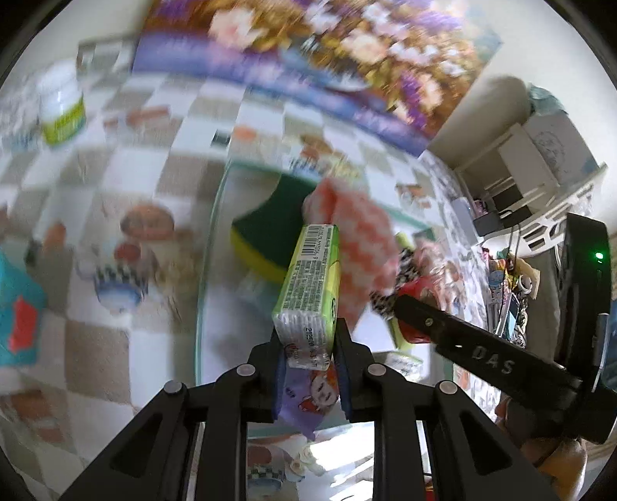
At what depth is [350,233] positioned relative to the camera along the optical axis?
0.501ft

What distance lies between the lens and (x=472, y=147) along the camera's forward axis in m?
0.541

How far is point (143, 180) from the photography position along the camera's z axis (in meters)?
0.186

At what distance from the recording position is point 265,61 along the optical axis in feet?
0.921

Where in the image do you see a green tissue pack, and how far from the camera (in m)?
(309, 285), 0.096 m

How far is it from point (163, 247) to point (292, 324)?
151 mm

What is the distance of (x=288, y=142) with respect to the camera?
0.962 ft

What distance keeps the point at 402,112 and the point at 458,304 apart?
37.4 cm

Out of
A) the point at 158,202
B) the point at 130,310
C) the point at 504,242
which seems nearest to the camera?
the point at 130,310

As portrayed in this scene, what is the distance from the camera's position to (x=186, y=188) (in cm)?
20.6

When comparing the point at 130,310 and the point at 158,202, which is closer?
the point at 130,310

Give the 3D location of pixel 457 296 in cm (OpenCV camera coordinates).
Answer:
(26.2, 7.8, 35.3)

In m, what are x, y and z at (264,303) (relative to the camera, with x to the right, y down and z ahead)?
(-0.034, 0.040, 0.175)

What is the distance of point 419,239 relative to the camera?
13.26 inches

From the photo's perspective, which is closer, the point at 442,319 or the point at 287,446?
the point at 442,319

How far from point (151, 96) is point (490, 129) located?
792 millimetres

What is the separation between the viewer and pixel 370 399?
0.063 meters

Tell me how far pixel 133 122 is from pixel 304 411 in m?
0.345
